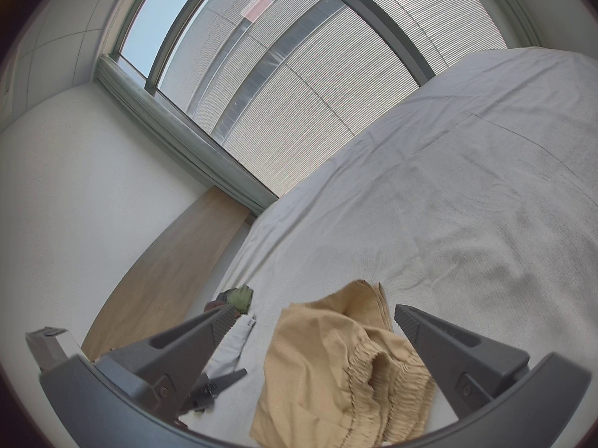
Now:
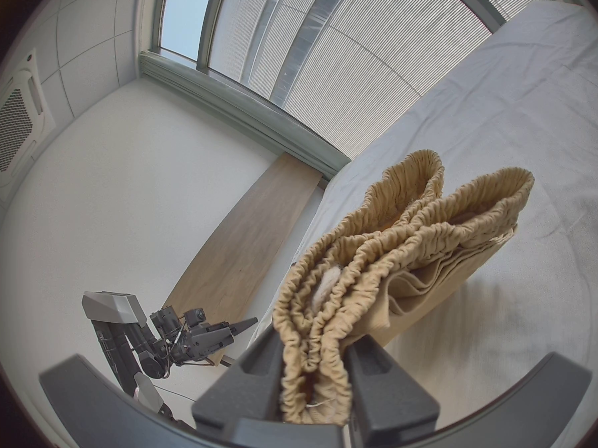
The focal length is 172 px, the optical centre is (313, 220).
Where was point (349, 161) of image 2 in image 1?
[276, 199]
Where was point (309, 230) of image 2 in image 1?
[231, 268]
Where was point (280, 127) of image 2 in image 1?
[212, 161]
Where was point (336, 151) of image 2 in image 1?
[265, 190]
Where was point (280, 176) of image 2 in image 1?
[206, 210]
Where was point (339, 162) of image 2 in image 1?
[267, 200]
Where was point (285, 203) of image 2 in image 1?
[209, 239]
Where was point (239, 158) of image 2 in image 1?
[168, 187]
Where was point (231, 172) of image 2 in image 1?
[158, 202]
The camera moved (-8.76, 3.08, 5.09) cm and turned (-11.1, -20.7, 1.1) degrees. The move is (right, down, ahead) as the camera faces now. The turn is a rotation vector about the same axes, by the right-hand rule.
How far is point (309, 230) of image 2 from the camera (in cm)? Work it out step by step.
Same point in image 1: (231, 268)
Lens distortion: too large to triangulate
Estimated depth: about 104.7 cm
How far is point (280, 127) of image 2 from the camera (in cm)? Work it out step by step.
Same point in image 1: (212, 161)
Lens distortion: too large to triangulate
Estimated depth: about 119.2 cm
